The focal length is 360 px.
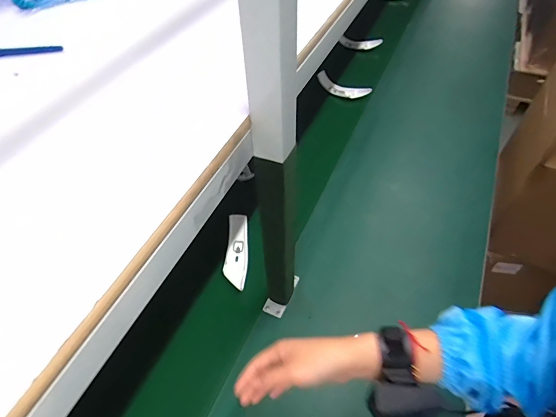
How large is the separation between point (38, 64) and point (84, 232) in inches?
11.54

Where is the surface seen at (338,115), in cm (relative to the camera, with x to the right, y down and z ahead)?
(20.2, -31.8, 124.7)

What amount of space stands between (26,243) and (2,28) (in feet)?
1.448

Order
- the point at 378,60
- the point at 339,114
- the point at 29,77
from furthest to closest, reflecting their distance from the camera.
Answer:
the point at 378,60
the point at 339,114
the point at 29,77

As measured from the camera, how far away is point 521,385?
365 mm

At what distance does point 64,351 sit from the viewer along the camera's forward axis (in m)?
0.252

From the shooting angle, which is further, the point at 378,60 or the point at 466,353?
the point at 378,60

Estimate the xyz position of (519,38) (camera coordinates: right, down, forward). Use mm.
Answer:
(1337, -941, 2080)

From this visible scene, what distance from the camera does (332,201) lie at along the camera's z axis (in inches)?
40.63

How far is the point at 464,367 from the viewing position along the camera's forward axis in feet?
1.247

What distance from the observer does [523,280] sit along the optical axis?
1329 mm

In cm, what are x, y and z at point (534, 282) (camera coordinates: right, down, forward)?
(90.0, 25.9, 132.0)

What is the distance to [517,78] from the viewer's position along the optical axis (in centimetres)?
226.3

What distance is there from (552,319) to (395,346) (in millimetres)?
144

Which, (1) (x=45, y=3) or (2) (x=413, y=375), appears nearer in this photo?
(2) (x=413, y=375)

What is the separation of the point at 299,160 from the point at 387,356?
0.932 meters

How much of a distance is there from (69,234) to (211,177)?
0.190 metres

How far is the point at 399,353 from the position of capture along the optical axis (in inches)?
15.70

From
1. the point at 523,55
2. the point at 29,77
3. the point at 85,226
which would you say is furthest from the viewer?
the point at 523,55

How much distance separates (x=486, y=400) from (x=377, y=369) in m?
0.111

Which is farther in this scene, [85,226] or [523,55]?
[523,55]

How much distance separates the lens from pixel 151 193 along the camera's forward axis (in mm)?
438

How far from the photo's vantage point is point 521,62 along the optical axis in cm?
216.8
